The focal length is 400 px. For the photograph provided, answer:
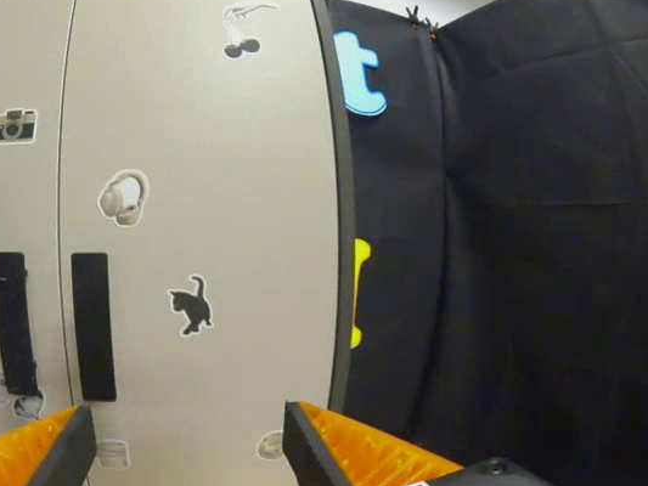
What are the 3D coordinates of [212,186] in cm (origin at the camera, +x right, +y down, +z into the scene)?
(-9.5, -5.6, 32.3)

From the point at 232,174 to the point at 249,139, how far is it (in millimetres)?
40

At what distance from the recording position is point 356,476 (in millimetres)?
103

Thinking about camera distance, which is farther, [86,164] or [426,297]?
[426,297]

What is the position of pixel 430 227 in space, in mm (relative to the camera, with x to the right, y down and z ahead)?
(315, -47, 1107)

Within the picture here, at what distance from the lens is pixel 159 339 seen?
0.31m

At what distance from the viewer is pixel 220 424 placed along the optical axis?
0.34 meters

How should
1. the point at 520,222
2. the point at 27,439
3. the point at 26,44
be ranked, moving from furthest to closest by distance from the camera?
the point at 520,222 > the point at 26,44 > the point at 27,439

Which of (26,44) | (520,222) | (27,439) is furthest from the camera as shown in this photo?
(520,222)

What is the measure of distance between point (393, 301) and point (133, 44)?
0.97 metres

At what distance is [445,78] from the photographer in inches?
43.97

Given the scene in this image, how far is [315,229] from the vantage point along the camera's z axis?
0.36 metres

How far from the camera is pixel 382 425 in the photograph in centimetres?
109.8

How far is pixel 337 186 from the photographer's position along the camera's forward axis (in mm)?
365

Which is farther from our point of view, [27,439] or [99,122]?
[99,122]

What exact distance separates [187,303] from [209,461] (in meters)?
0.20

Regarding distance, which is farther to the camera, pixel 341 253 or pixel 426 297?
pixel 426 297

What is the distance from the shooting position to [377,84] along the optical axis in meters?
1.06

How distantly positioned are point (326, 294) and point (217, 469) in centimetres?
24.3

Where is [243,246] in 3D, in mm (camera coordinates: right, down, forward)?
(-70, 3, 336)

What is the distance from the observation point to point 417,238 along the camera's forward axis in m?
1.10

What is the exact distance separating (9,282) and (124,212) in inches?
4.87

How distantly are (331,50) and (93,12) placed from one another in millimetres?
247
